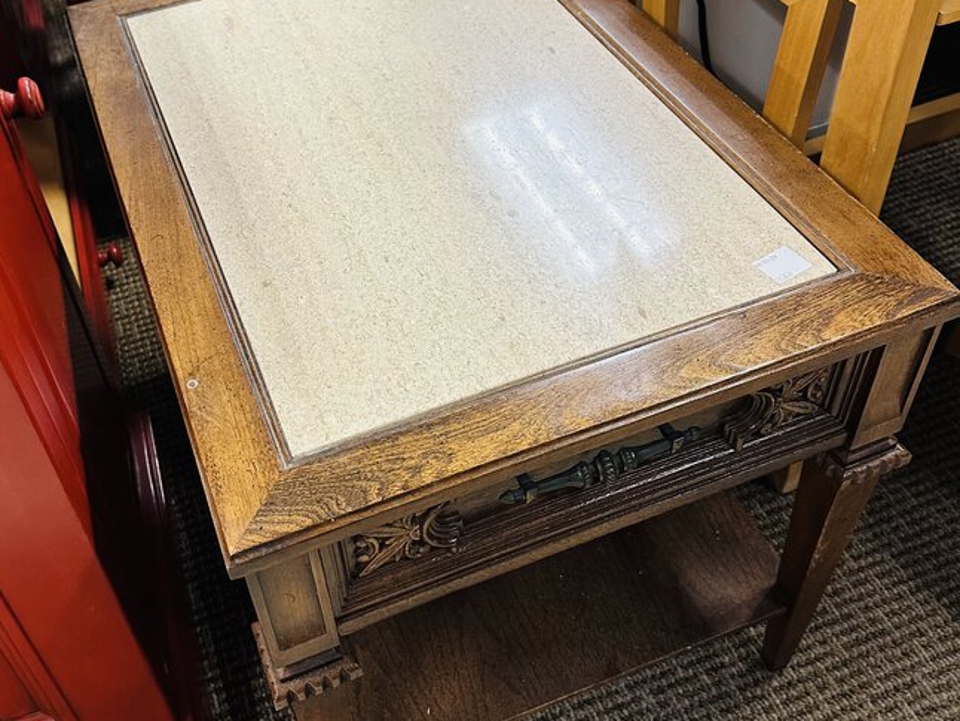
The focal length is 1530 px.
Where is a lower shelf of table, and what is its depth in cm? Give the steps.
Location: (559, 629)
Edges: (358, 711), (769, 543)
Size in the image = √((769 − 358)² + (711 − 543)²) = 444 px
True size ≈ 41.4 cm
Distance from the camera = focal length × true size ÷ size in the image = 1530 × 41.4 ÷ 444 = 142.7 cm
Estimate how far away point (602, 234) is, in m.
1.229
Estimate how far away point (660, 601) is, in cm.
142.9
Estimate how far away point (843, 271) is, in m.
1.193
